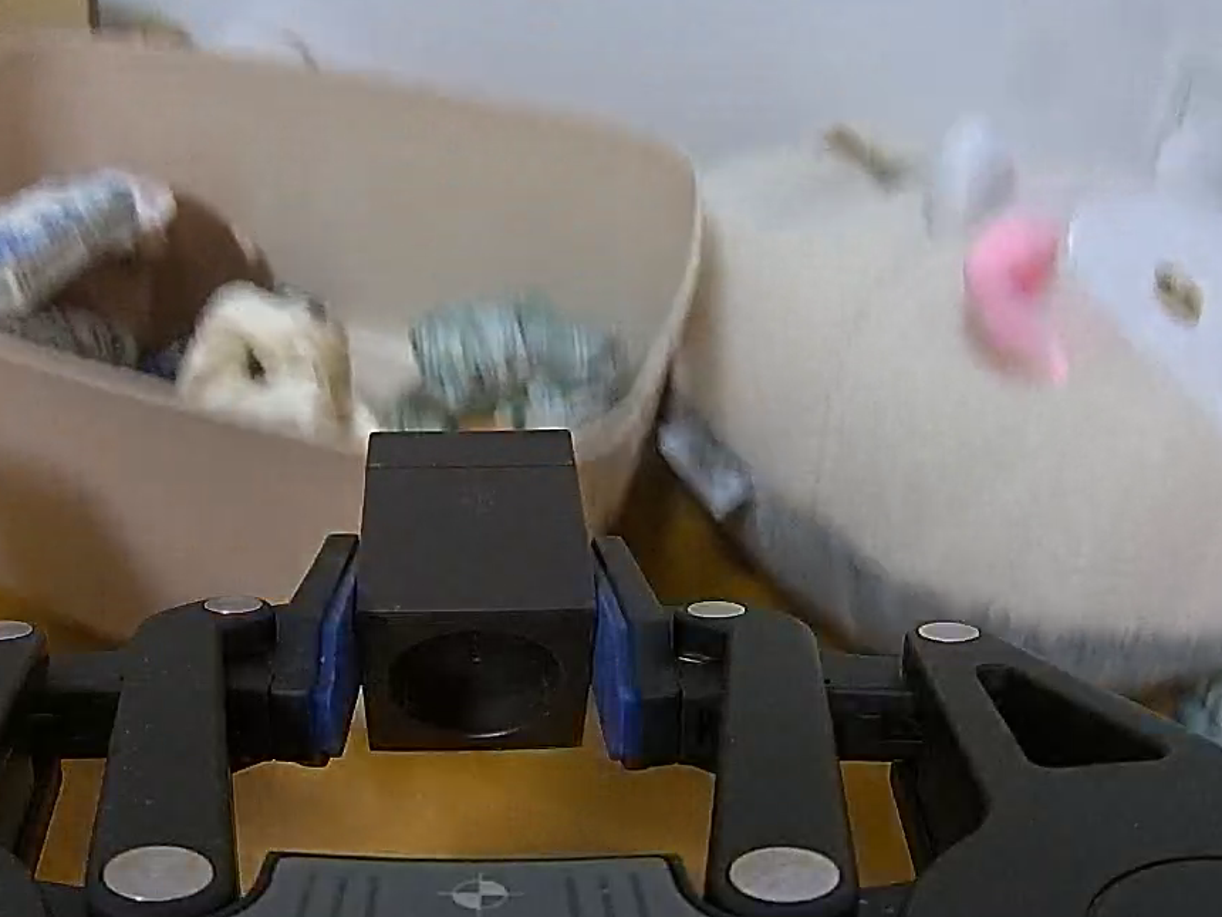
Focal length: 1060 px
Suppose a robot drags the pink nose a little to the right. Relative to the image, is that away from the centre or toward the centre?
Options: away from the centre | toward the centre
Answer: away from the centre
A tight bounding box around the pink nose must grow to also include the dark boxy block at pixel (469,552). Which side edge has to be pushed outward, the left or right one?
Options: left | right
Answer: left
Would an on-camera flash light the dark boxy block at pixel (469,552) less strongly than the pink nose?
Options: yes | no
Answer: no
